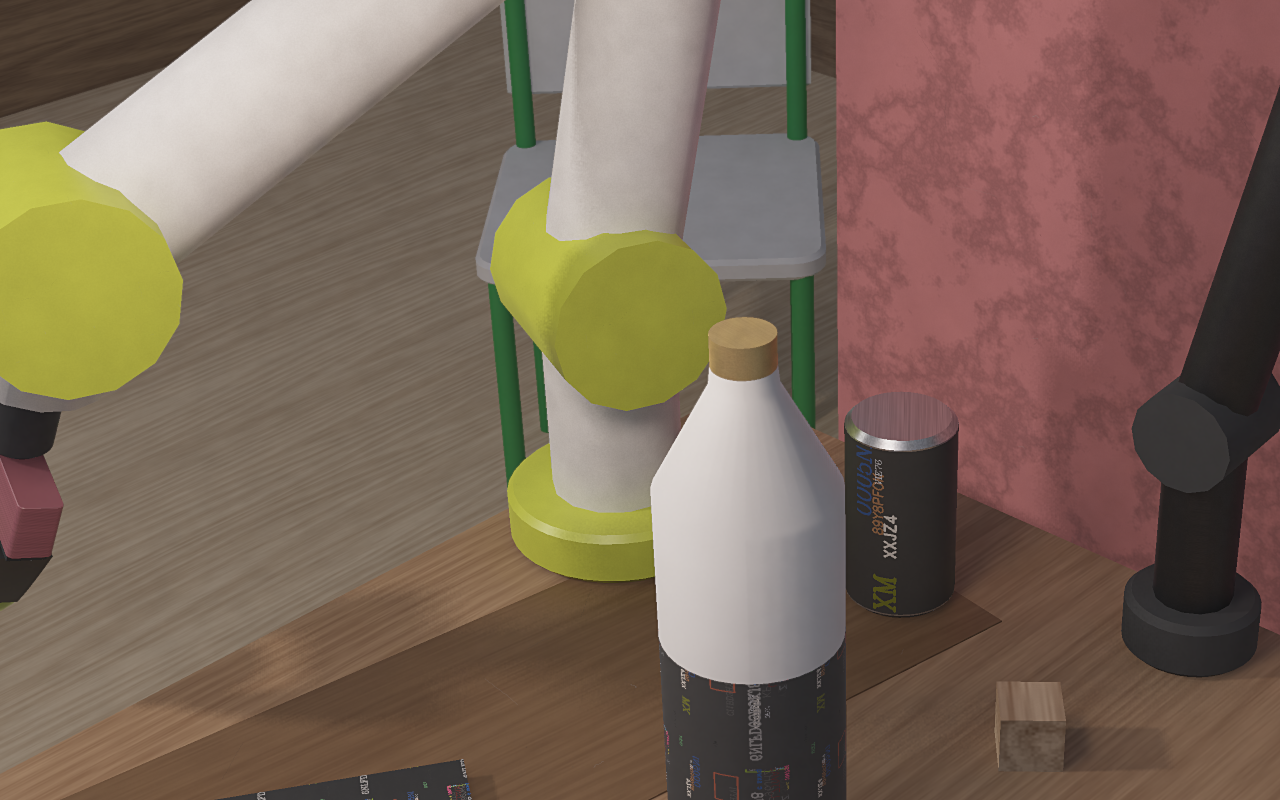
Is it the case that the bottle at pixel (750, 588) lies farther from the camera than the can at pixel (900, 503)? Answer yes or no. No.
how far between the can at pixel (900, 503) and the bottle at pixel (750, 588) My estimate is 0.30 meters.
What distance separates the block at pixel (1030, 726) from the camera? Approximately 1.11 meters.
whether the spot at pixel (529, 139) is farther from the viewer than the spot at pixel (636, 390)
Answer yes or no. Yes.
Relative to the camera, is the spot at pixel (599, 684) nearer than the spot at pixel (1064, 231)? Answer yes or no. Yes.
